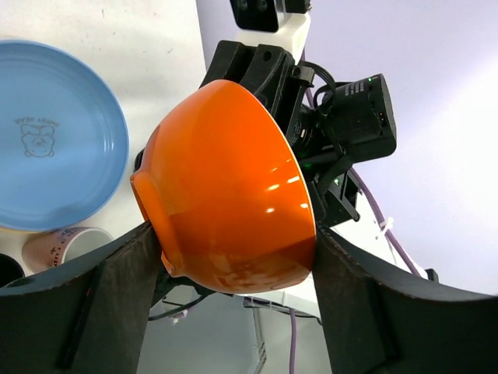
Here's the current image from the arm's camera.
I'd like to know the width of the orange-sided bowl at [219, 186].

6.4 cm

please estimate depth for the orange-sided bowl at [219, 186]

11.5 cm

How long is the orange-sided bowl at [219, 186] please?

9.4 cm

